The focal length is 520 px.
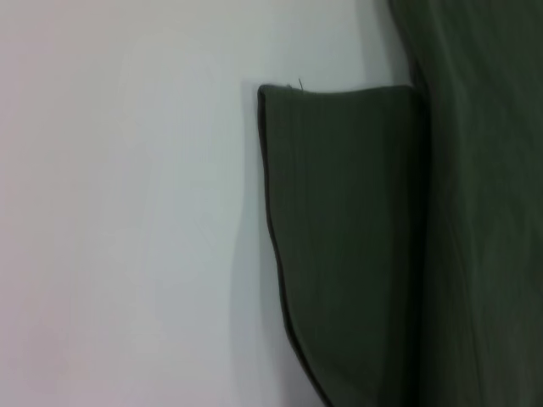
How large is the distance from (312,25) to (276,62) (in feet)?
0.10

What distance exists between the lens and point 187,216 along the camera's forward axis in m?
0.20

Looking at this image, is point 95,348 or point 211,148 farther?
point 211,148

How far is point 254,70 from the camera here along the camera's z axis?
0.23 m

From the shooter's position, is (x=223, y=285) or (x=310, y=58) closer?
(x=223, y=285)

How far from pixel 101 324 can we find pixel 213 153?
0.251 feet

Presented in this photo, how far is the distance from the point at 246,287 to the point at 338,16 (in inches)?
5.63

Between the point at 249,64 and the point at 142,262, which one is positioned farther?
the point at 249,64

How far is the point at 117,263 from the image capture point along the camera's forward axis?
181mm

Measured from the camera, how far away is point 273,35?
9.25 inches

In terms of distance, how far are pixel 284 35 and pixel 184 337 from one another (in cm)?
14.1

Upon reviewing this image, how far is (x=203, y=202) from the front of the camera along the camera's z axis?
0.20 metres

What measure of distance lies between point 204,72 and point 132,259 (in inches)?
3.26

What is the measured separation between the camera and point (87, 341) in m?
0.17

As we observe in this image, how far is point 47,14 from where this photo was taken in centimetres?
19.2

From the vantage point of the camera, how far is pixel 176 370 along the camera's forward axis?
0.592ft

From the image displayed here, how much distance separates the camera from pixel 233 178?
207mm

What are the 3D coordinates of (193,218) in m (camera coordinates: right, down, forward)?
(-0.028, 0.005, 0.196)

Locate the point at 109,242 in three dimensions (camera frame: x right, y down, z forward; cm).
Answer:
(-5.5, 1.3, 18.2)

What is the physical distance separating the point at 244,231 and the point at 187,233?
2.3cm

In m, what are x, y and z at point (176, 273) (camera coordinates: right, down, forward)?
(-0.032, 0.024, 0.188)
